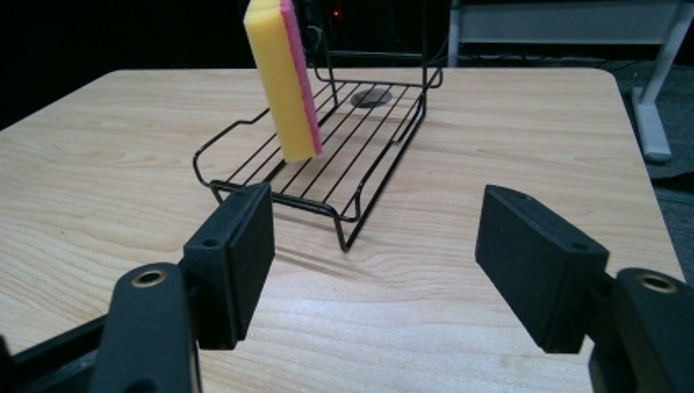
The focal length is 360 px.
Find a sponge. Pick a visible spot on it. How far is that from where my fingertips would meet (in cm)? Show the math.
Where the fingertips would meet: at (374, 223), depth ≈ 11.2 cm
Sponge: at (283, 77), depth ≈ 23.7 cm
Forward = object depth − fingertip depth = 23.7 − 11.2 = 12.5 cm
Right of the fingertips ≈ -5.0 cm
Down from the fingertips ≈ -8.8 cm
Straight-line distance = √(forward² + right² + down²) = √(12.5² + (-5.0)² + (-8.8)²) = 16.1 cm
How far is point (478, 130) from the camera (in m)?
0.338
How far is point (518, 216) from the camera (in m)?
0.083
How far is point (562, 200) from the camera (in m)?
0.256
